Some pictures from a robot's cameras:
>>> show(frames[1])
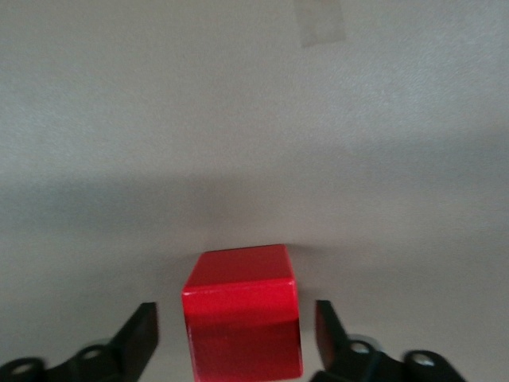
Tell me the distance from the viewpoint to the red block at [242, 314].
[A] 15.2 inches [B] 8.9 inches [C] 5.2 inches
C
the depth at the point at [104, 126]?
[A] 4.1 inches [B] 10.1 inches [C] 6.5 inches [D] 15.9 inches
C
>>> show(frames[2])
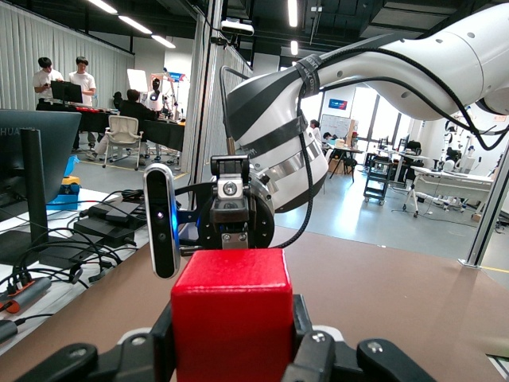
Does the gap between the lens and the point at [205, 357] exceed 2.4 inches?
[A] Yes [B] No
A
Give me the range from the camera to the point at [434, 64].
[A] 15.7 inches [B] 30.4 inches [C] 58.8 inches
A
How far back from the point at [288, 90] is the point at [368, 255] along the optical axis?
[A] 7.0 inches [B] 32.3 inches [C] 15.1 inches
B
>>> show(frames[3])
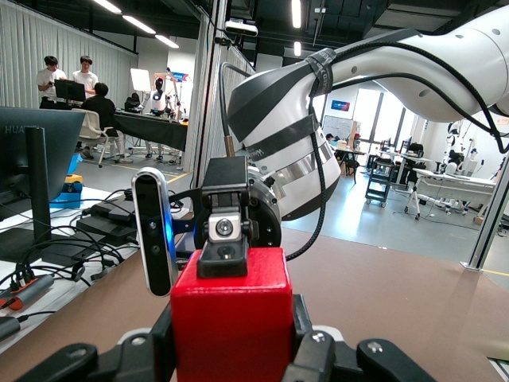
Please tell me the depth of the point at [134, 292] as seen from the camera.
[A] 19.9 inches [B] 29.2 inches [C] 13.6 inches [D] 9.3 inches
B
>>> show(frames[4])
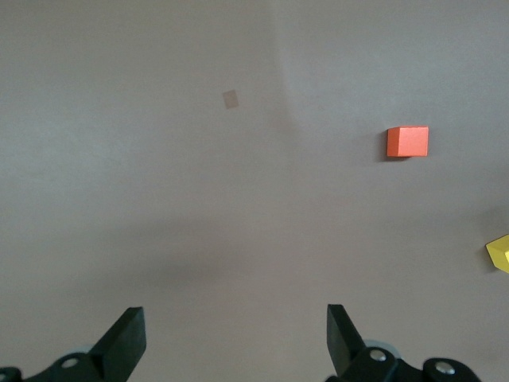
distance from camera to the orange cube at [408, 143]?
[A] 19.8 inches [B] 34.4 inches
A
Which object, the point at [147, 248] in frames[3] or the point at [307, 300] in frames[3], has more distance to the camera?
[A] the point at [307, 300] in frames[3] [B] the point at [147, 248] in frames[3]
A
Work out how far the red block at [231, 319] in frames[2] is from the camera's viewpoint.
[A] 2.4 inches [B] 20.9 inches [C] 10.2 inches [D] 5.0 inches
D
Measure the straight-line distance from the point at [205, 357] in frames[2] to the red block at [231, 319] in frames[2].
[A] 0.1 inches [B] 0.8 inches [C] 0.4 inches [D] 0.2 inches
B
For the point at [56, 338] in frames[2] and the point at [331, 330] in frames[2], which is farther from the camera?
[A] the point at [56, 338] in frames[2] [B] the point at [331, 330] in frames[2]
A
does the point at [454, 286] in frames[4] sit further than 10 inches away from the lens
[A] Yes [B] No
A
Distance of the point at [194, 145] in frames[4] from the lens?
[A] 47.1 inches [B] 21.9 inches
B
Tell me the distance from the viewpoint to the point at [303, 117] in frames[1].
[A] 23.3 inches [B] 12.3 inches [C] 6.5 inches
C
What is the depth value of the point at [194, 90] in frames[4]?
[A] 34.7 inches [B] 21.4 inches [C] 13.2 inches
B
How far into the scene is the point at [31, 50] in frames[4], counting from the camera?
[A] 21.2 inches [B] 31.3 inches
A
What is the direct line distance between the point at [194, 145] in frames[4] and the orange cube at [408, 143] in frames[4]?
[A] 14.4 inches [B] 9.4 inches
A
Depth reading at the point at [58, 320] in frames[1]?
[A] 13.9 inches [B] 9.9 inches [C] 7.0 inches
C
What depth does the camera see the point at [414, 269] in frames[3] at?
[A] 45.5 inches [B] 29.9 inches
A
